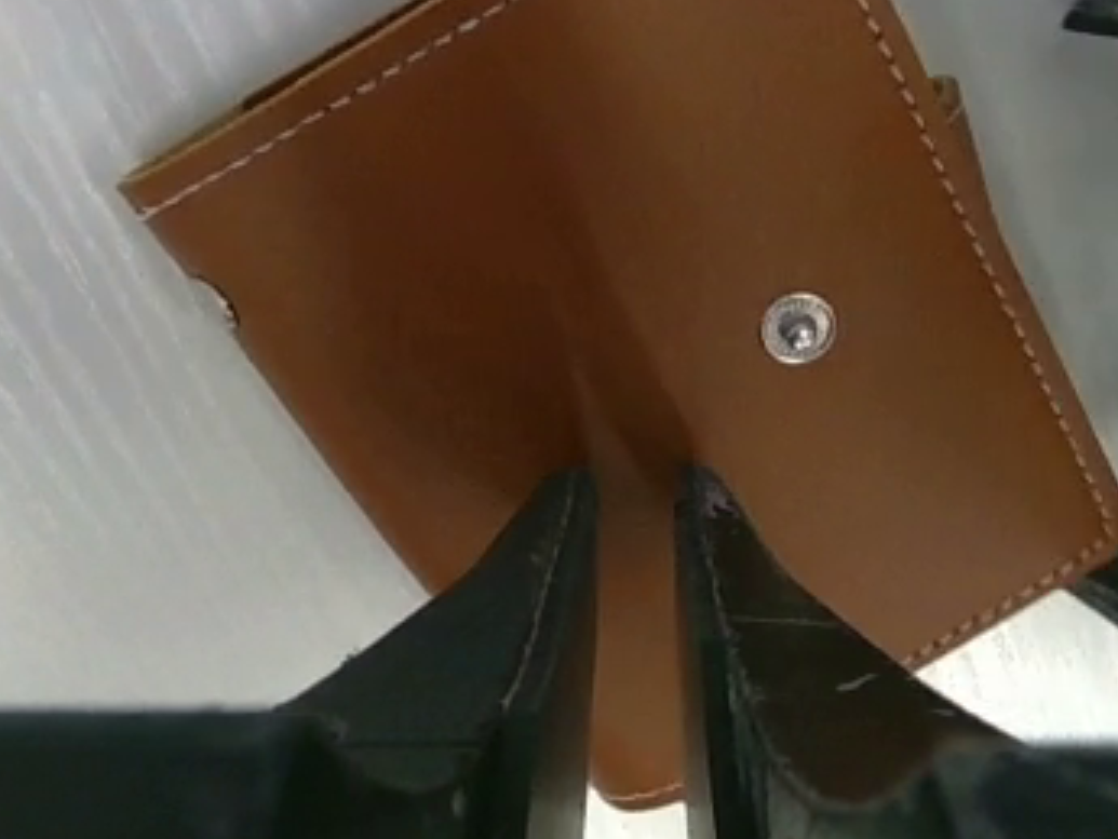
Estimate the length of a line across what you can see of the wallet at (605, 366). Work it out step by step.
Physical size ≈ 8.1 cm
Edges: (364, 507), (975, 152)
Size in pixels = √((975 - 364)² + (507 - 152)²) = 707 px
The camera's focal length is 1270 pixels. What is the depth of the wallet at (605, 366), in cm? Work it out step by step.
Distance = focal length · physical size / size in pixels = 1270 · 8.1 / 707 = 14.6 cm
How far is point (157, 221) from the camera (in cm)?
13.1
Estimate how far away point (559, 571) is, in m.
0.108
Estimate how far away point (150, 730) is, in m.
0.034
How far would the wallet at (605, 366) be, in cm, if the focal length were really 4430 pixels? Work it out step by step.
Distance = focal length · physical size / size in pixels = 4430 · 8.1 / 707 = 50.8 cm
